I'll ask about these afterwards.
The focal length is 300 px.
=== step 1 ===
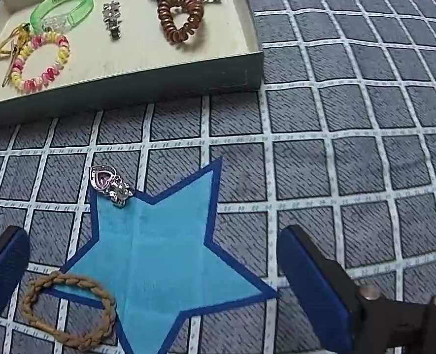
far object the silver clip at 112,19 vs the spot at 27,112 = the silver clip at 112,19
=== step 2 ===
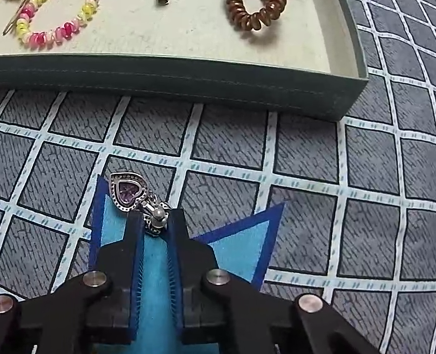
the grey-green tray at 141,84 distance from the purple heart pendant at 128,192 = 53 millimeters
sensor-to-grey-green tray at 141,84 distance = 140 millimeters
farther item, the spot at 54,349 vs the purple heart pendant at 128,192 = the purple heart pendant at 128,192
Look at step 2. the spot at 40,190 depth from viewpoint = 131 millimeters
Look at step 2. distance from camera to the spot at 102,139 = 143 millimeters
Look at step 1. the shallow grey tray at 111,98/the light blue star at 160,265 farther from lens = the shallow grey tray
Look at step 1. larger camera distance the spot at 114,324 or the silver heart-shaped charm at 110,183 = the silver heart-shaped charm at 110,183
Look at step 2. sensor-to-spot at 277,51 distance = 169 millimeters
